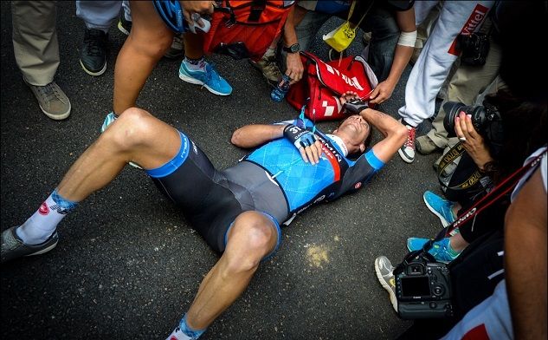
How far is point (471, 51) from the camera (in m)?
2.771
